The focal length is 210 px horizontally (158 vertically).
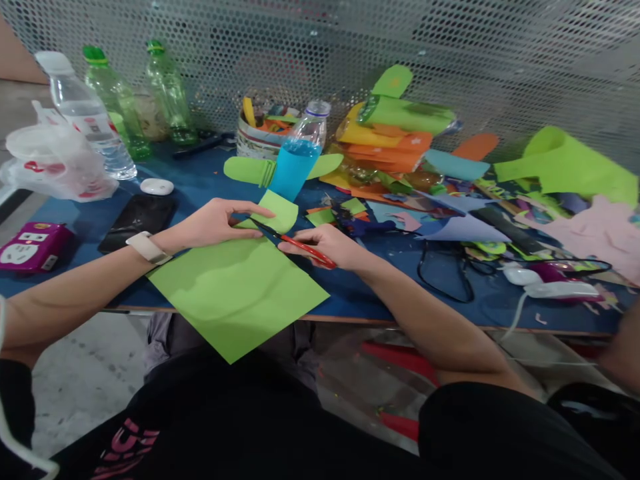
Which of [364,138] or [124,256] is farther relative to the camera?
[364,138]

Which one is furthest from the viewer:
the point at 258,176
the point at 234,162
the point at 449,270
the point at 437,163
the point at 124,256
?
the point at 437,163

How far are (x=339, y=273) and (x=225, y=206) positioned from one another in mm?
240

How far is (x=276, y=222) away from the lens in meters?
0.32

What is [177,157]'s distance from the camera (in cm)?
41.2

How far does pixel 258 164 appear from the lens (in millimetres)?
345

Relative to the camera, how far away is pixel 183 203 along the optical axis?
1.157 feet

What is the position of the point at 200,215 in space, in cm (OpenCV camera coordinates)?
(-15.6, -4.6, 24.7)

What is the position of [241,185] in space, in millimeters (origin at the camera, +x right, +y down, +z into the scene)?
(-164, -157, 422)

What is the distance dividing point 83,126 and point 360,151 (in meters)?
0.55

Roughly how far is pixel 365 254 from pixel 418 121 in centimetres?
41.0

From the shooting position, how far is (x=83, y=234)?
9.40 inches

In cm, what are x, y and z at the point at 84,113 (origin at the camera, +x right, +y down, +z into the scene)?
(-35.6, -26.7, 22.8)

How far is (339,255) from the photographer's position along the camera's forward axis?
12.12 inches

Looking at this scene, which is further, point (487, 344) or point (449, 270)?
point (449, 270)

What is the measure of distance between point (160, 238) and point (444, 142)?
703 mm

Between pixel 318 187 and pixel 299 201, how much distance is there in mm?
80

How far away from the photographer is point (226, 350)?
267mm

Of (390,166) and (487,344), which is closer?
(487,344)

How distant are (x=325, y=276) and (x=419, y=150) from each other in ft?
1.36

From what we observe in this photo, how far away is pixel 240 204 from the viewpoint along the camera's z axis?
10.74 inches

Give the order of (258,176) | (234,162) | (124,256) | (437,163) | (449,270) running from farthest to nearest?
(437,163) > (449,270) > (258,176) > (234,162) > (124,256)

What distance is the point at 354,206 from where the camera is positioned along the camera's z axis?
0.51 meters
